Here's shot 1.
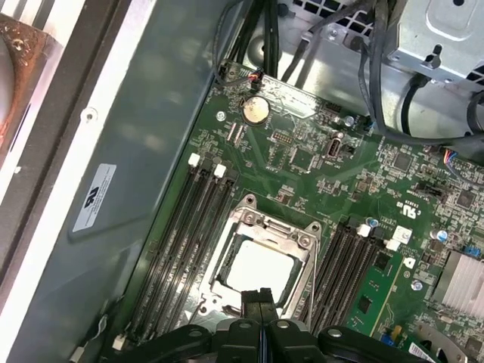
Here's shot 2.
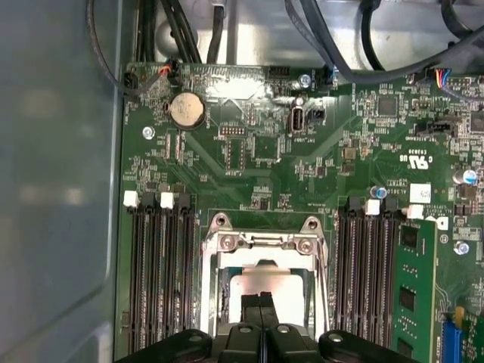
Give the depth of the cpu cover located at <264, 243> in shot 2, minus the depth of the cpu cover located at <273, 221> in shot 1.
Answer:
-5.2cm
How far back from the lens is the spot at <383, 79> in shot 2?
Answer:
17.6cm
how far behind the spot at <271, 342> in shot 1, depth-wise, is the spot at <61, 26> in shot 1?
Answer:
15.2cm
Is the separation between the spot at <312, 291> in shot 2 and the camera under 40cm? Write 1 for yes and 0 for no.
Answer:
1
